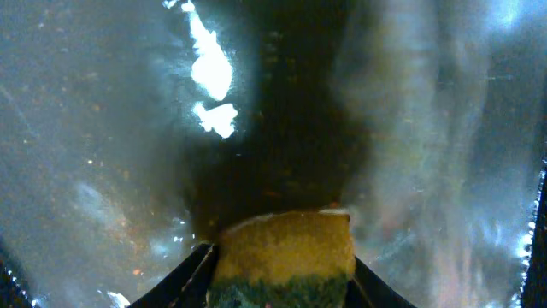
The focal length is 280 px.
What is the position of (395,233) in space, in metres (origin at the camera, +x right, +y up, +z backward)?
(0.041, -0.027, -0.091)

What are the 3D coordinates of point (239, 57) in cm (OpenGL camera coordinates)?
(-0.8, 2.3, -6.7)

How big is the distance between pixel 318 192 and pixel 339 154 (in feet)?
0.042

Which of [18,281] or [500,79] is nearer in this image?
[500,79]

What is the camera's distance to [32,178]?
0.080 meters

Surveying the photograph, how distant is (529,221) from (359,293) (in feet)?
0.230

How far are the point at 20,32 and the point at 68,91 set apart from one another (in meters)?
0.015

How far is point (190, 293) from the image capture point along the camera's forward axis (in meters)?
0.066

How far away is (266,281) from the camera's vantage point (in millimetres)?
68

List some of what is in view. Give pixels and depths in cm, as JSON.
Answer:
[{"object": "yellow-green sponge", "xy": [286, 252], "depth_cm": 7.2}]

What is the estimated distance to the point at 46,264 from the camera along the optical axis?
0.094m

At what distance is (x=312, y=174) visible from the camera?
0.080m

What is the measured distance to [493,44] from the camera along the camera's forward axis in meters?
0.066

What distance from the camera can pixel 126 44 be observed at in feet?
0.213

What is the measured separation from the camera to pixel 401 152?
79 millimetres

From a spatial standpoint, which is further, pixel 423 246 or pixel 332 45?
pixel 423 246

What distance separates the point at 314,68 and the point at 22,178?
88 mm
